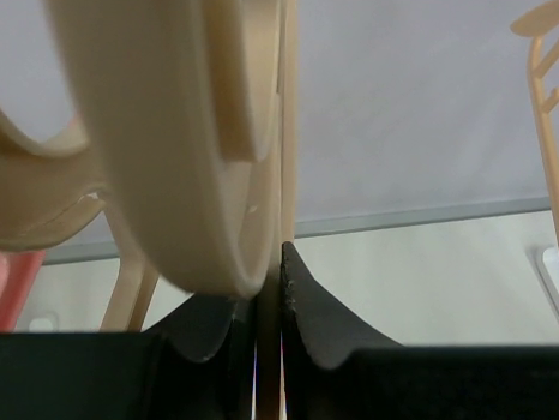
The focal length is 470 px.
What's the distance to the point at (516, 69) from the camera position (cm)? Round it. 54 centimetres.
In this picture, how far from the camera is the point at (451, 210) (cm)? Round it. That's 76 centimetres.
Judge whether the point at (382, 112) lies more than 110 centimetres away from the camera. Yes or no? No.
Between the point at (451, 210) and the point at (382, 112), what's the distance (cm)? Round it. I get 28 centimetres.
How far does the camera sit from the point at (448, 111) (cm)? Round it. It's 58 centimetres away.
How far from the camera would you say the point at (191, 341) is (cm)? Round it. I'd estimate 7 centimetres.
